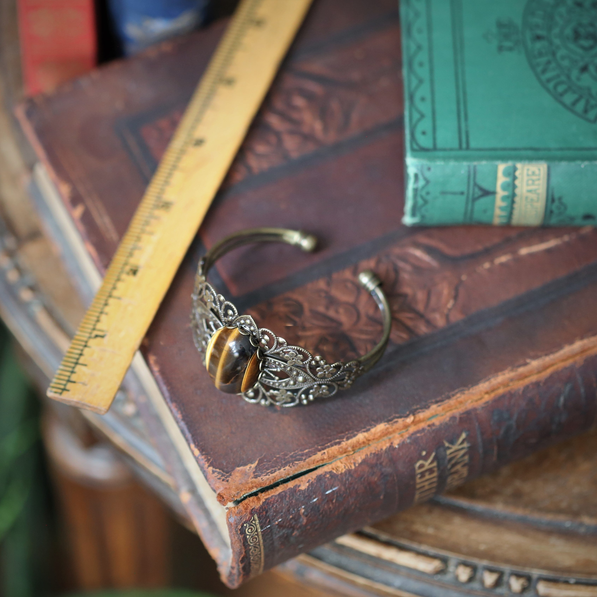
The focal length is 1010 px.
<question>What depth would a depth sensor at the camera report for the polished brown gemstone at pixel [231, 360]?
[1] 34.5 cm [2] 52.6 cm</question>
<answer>1</answer>
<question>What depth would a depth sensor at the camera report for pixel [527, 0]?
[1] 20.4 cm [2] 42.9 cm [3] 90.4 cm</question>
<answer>2</answer>
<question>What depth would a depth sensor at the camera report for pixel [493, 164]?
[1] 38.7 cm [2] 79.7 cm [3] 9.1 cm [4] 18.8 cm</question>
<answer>1</answer>
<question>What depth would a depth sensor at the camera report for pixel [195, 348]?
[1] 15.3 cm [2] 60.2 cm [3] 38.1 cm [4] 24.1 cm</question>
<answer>3</answer>
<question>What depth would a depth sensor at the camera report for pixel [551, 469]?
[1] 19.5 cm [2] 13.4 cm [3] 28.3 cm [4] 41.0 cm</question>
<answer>4</answer>
